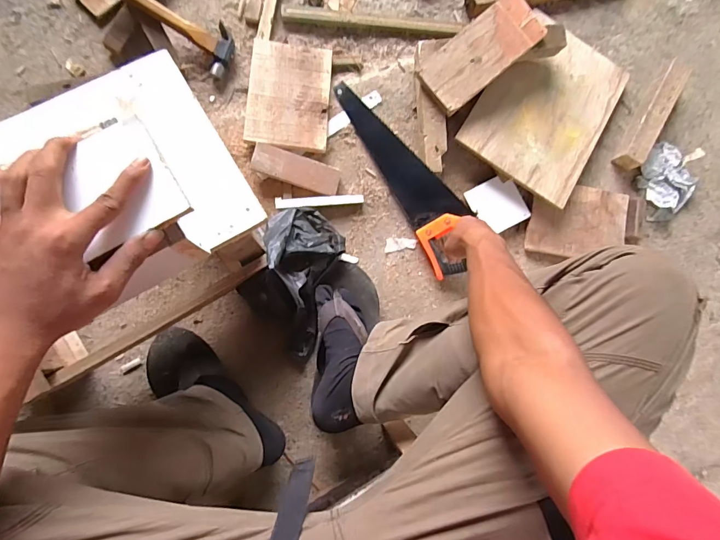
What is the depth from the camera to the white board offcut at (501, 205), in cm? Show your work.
Edge pixels: (483, 182), (508, 229)
Actual size across the view ≈ 10.0 cm
Size in the image = √((508 - 483)² + (229 - 182)²) = 53 px
Focal length ≈ 400 px
Depth = focal length · actual size / size in the image = 400 · 10.0 / 53 = 75.5 cm
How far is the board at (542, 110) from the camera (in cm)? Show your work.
Edge pixels: (586, 43), (506, 176)
Actual size across the view ≈ 29.7 cm
Size in the image = √((586 - 506)² + (176 - 43)²) = 155 px
Depth = focal length · actual size / size in the image = 400 · 29.7 / 155 = 76.6 cm
